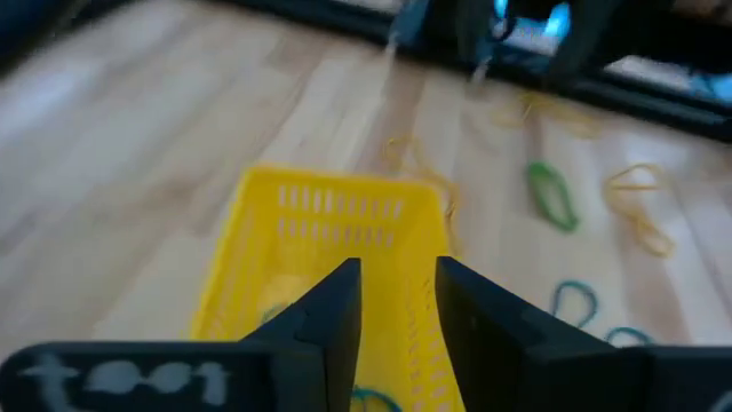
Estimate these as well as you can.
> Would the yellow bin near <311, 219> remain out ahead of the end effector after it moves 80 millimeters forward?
Yes.
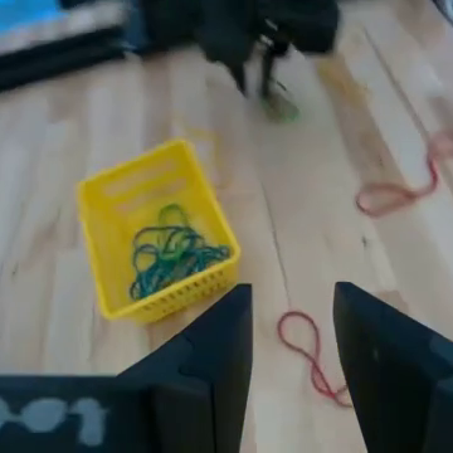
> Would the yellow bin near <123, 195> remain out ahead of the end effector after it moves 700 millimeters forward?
No.
